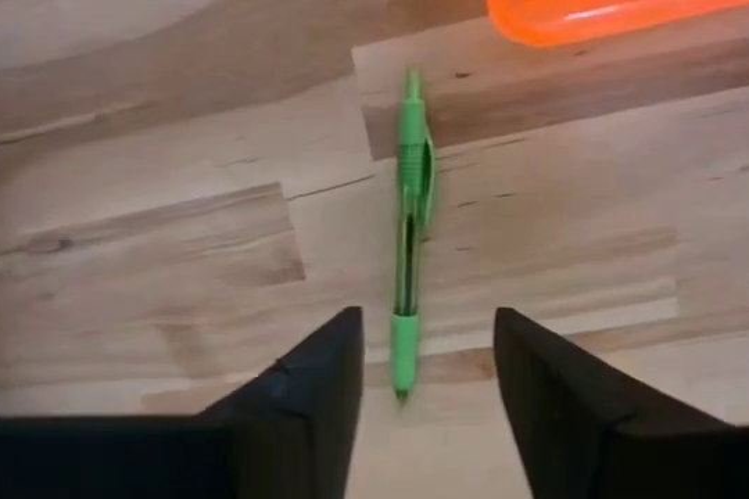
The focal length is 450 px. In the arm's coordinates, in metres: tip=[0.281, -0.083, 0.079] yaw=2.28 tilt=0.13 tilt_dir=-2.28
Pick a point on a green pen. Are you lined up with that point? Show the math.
Green pen: at (409, 243)
Spot straight below the gripper: (423, 256)
Gap right in the picture ≈ -0.006 m
Gap up in the picture ≈ 0.007 m
Picture right, in the arm's axes = (cos(yaw), sin(yaw)) = (cos(2.28), sin(2.28)) = (-0.651, 0.759)
Picture up, in the arm's axes = (-sin(yaw), cos(yaw)) = (-0.759, -0.651)
Move = gap right × picture right + gap up × picture up = -0.006 × (-0.651, 0.759) + 0.007 × (-0.759, -0.651) = (-0.001, -0.009) m
New position = tip + move = (0.281, -0.083) + (-0.001, -0.009) = (0.280, -0.092) m
Length of the move = √((-0.001)² + (-0.009)²) = 0.009 m
Lined up (within 0.02 m)? 0.009 < 0.02, so yes
